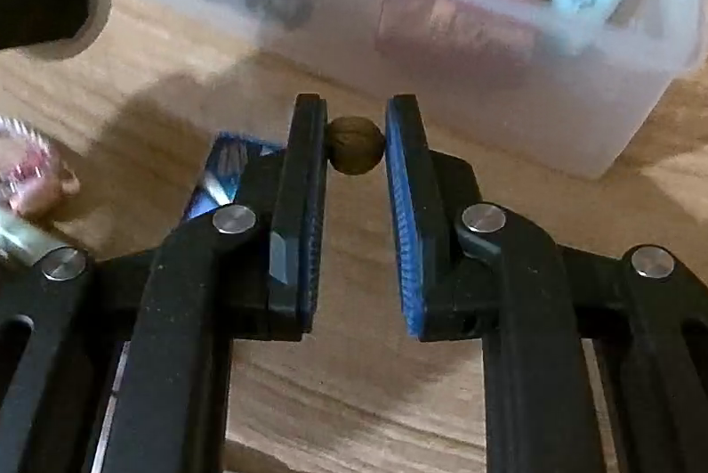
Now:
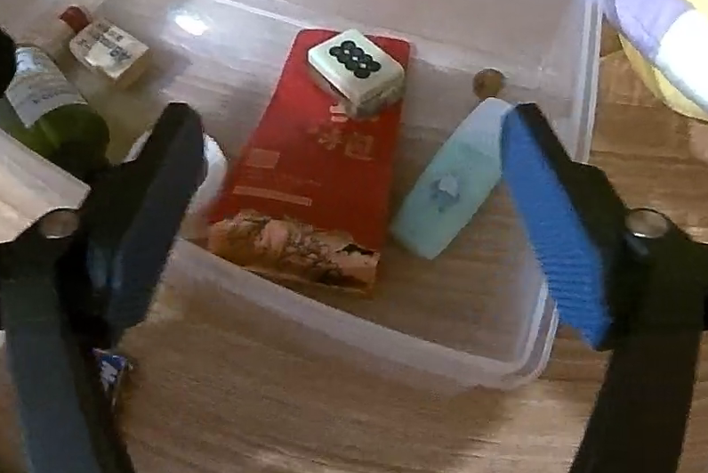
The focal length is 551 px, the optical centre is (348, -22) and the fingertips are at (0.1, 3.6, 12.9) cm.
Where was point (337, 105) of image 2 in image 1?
out of view
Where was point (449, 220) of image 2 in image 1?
[587, 18]
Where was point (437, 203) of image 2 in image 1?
[576, 5]
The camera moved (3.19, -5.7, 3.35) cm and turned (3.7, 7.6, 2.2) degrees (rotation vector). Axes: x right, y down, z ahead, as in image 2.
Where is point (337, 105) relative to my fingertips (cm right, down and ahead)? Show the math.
Match in image 1: out of view, so can't triangulate
Estimated depth ≈ 22.3 cm
Right of the camera = (x − centre x) × depth / focal length = (337 − 348) × 22.3 / 551 = -0.4 cm
Down from the camera = (y − centre y) × depth / focal length = (105 − (-22)) × 22.3 / 551 = 5.1 cm
Offset = (right, down, depth) − fingertips = (-0.4, 5.1, 22.3) − (0.1, 3.6, 12.9) = (-0.5, 1.5, 9.4) cm
Would the fingertips close on that exact spot? no
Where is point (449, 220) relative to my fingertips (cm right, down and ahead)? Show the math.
Match in image 1: (587, 18)
Lens distortion: too large to triangulate
Estimated depth ≈ 17.8 cm
Right of the camera ≈ 3.6 cm
Down from the camera ≈ 8.5 cm
Offset = (right, down, depth) − fingertips = (3.6, 8.5, 17.8) − (0.1, 3.6, 12.9) = (3.5, 4.9, 4.9) cm
Would the fingertips close on that exact spot? no
